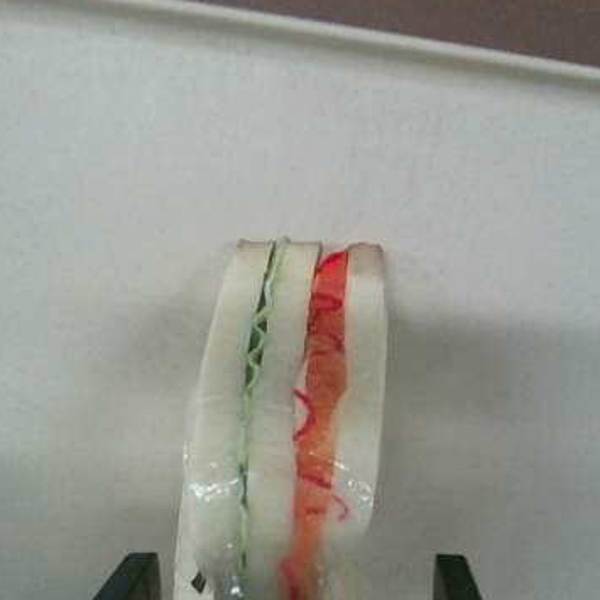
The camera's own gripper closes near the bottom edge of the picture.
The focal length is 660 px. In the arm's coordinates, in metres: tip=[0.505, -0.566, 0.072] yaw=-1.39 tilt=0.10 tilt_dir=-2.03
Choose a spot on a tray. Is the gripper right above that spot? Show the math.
Tray: pixel (7, 259)
Where the gripper would land: (300, 578)
Offset right in the picture ≈ -0.087 m
Offset up in the picture ≈ 0.077 m
Picture right, in the arm's axes = (cos(yaw), sin(yaw)) = (cos(-1.39), sin(-1.39)) = (0.180, -0.984)
Picture up, in the arm's axes = (-sin(yaw), cos(yaw)) = (0.984, 0.180)
Move = offset right · picture right + offset up · picture up = -0.087 · (0.180, -0.984) + 0.077 · (0.984, 0.180) = (0.060, 0.099) m
Goal = tip + move = (0.505, -0.566) + (0.060, 0.099) = (0.565, -0.467) m
Distance to move = √(0.060² + 0.099²) = 0.116 m
Lined up (within 0.02 m)? 0.116 ≥ 0.02, so no
